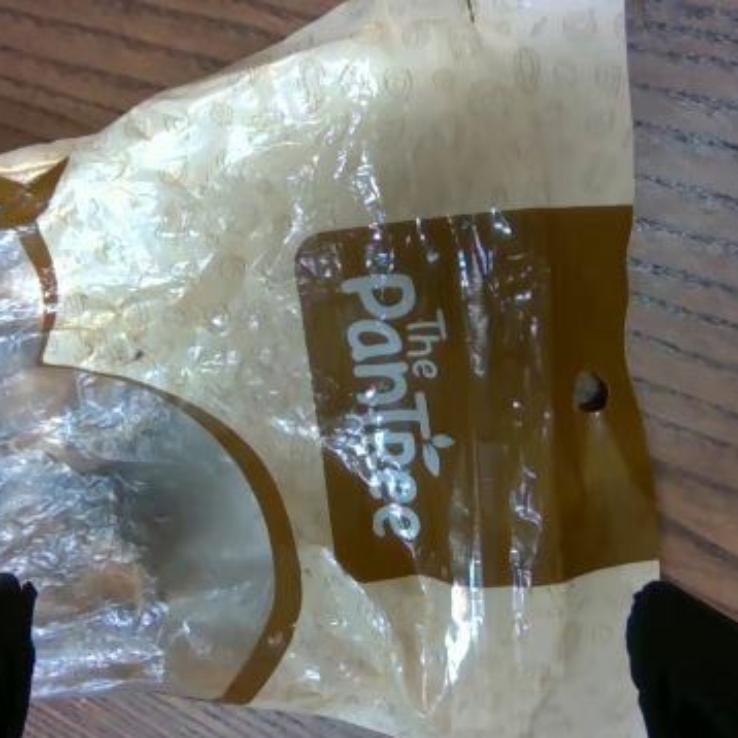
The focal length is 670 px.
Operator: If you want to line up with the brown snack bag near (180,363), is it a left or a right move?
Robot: left
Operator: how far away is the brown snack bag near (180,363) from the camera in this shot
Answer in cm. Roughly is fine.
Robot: 13 cm
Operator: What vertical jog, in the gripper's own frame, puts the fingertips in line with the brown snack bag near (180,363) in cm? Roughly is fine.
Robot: 2 cm up
